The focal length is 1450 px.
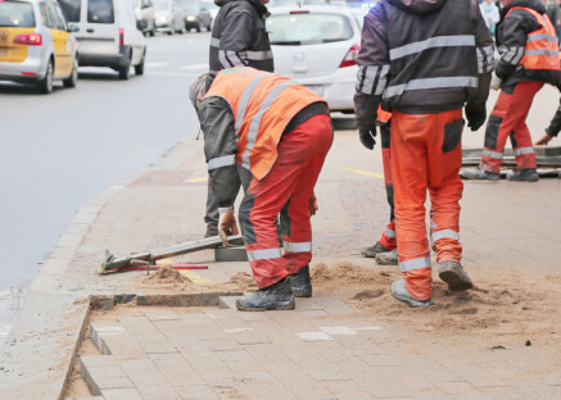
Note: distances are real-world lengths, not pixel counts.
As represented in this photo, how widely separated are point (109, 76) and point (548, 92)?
9.92m

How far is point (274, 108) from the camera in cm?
745

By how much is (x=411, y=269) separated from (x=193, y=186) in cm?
601

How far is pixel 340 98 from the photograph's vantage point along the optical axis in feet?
65.1

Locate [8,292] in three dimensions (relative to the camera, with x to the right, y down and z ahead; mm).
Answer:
(-1645, 562, 8813)

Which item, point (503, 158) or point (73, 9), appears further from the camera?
point (73, 9)

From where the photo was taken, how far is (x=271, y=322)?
7.43 meters

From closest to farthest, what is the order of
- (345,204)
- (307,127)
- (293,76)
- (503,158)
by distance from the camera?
1. (307,127)
2. (345,204)
3. (503,158)
4. (293,76)

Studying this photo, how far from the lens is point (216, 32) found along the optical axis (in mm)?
10129

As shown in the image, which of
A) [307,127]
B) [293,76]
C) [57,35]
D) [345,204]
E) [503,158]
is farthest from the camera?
[57,35]

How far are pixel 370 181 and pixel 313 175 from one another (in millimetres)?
6228

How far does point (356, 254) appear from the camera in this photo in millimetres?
9748

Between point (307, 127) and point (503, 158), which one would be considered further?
point (503, 158)

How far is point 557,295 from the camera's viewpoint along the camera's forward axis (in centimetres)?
806

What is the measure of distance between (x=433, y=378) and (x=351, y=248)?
12.4 ft

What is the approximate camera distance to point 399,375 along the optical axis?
633 cm

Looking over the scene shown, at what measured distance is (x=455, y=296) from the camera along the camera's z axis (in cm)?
802

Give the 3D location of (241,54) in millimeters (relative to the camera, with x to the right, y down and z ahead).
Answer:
(-262, -991, 9862)

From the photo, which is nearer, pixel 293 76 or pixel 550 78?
pixel 550 78

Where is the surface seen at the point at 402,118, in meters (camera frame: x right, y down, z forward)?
(0.67, -0.44, 7.90)

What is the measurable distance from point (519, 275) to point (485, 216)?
282 centimetres

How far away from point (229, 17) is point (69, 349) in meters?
3.64

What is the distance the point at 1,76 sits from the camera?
25.5m
